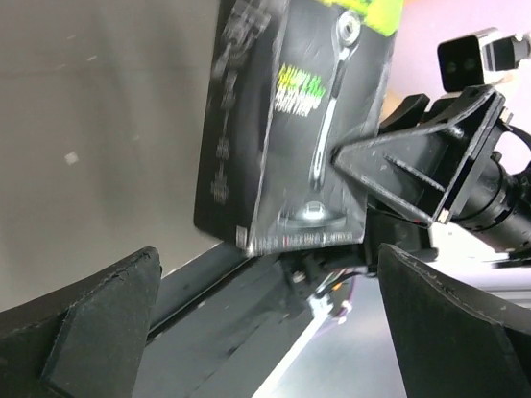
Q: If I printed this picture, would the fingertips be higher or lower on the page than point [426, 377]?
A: higher
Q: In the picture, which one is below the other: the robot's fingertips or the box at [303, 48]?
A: the robot's fingertips
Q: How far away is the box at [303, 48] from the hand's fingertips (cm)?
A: 10.6
